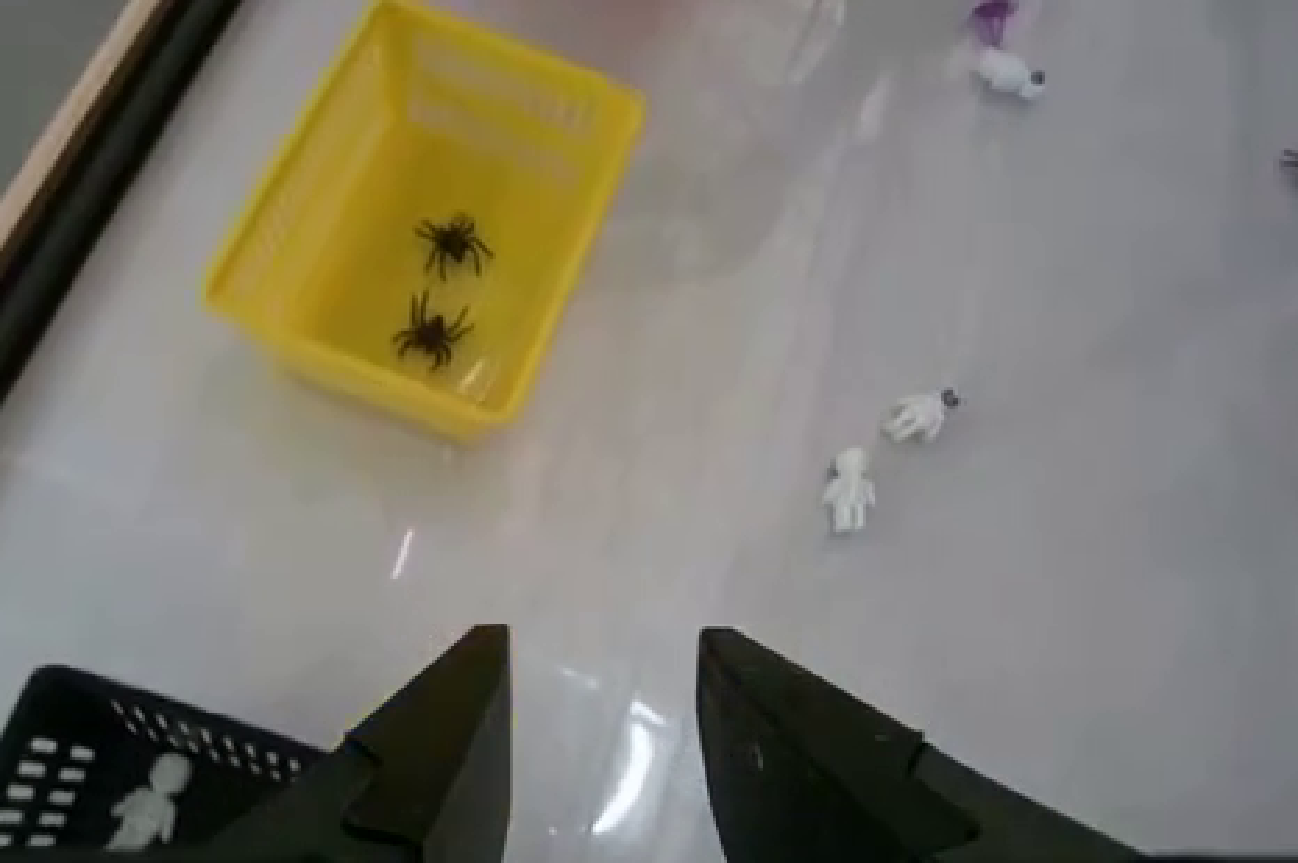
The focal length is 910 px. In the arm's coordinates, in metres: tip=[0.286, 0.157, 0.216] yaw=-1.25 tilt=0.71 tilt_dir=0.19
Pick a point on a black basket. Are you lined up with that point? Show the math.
Black basket: at (73, 786)
Where the gripper would land if lowered straight down: (488, 781)
Gap right in the picture ≈ -0.132 m
Gap up in the picture ≈ -0.004 m
Picture right, in the arm's axes = (cos(yaw), sin(yaw)) = (cos(-1.25), sin(-1.25)) = (0.315, -0.949)
Picture up, in the arm's axes = (-sin(yaw), cos(yaw)) = (0.949, 0.315)
Move = gap right × picture right + gap up × picture up = -0.132 × (0.315, -0.949) + (-0.004) × (0.949, 0.315) = (-0.045, 0.124) m
New position = tip + move = (0.286, 0.157) + (-0.045, 0.124) = (0.241, 0.281) m
Length of the move = √((-0.045)² + 0.124²) = 0.132 m
Lined up (within 0.02 m)? 0.132 ≥ 0.02, so no
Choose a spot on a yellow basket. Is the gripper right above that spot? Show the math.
Yellow basket: at (302, 201)
Where the gripper would land if lowered straight down: (488, 781)
Gap right in the picture ≈ -0.075 m
Gap up in the picture ≈ 0.203 m
Picture right, in the arm's axes = (cos(yaw), sin(yaw)) = (cos(-1.25), sin(-1.25)) = (0.315, -0.949)
Picture up, in the arm's axes = (-sin(yaw), cos(yaw)) = (0.949, 0.315)
Move = gap right × picture right + gap up × picture up = -0.075 × (0.315, -0.949) + 0.203 × (0.949, 0.315) = (0.169, 0.135) m
New position = tip + move = (0.286, 0.157) + (0.169, 0.135) = (0.455, 0.292) m
Length of the move = √(0.169² + 0.135²) = 0.216 m
Lined up (within 0.02 m)? 0.216 ≥ 0.02, so no
